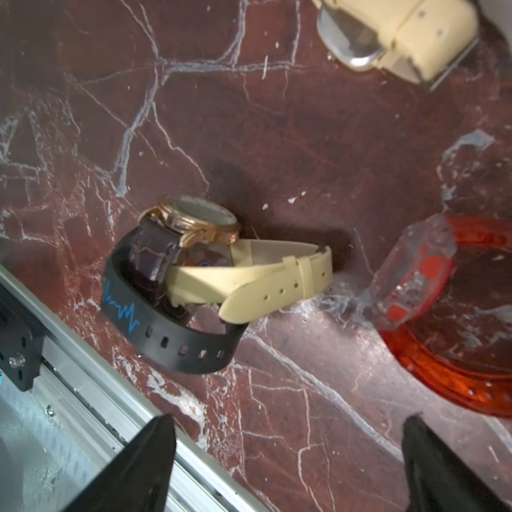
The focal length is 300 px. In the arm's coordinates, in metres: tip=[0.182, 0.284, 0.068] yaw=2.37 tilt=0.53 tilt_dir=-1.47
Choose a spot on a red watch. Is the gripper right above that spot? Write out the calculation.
Red watch: pixel (509, 321)
Going straight down, the gripper lands at: (333, 353)
Error right in the image ≈ 0.070 m
Error up in the image ≈ 0.027 m
Image right, in the arm's axes = (cos(yaw), sin(yaw)) = (cos(2.37), sin(2.37)) = (-0.717, 0.697)
Image up, in the arm's axes = (-sin(yaw), cos(yaw)) = (-0.697, -0.717)
Move = error right × image right + error up × image up = 0.070 × (-0.717, 0.697) + 0.027 × (-0.697, -0.717) = (-0.069, 0.029) m
New position = tip + move = (0.182, 0.284) + (-0.069, 0.029) = (0.113, 0.313) m
Length of the move = √((-0.069)² + 0.029²) = 0.075 m
Lined up (within 0.02 m)? 0.075 ≥ 0.02, so no
